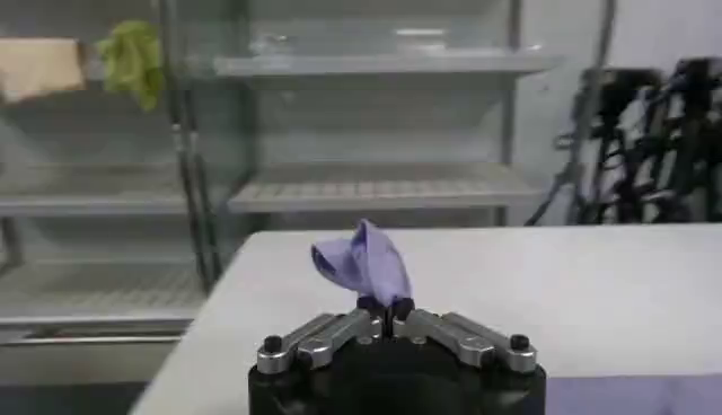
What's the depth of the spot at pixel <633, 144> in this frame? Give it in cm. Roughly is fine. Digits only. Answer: 104
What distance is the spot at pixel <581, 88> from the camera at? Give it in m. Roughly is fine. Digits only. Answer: 1.29
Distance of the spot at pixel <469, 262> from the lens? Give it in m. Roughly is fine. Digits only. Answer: 0.56
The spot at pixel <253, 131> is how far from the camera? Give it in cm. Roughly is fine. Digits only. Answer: 133
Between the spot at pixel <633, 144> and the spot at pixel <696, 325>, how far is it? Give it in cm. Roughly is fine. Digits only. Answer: 81
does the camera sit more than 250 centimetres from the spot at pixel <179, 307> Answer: No.
